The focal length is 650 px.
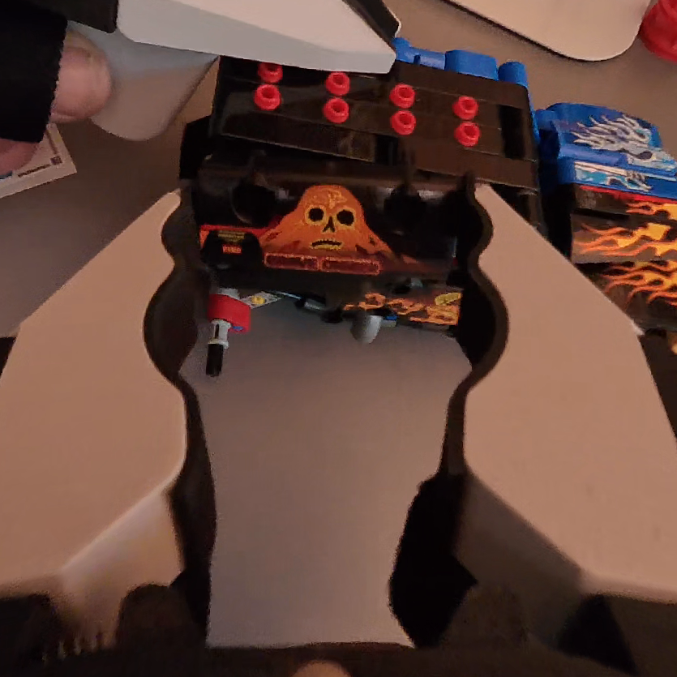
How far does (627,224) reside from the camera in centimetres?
17.5

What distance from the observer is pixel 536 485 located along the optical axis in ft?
0.24

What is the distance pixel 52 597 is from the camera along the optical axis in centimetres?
6.5

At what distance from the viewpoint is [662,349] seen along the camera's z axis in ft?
0.30

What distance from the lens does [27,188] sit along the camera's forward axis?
0.723ft

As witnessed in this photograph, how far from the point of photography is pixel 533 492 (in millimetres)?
73

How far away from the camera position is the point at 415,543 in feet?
0.66

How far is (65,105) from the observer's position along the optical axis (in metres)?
0.14

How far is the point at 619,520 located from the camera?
7.1 cm
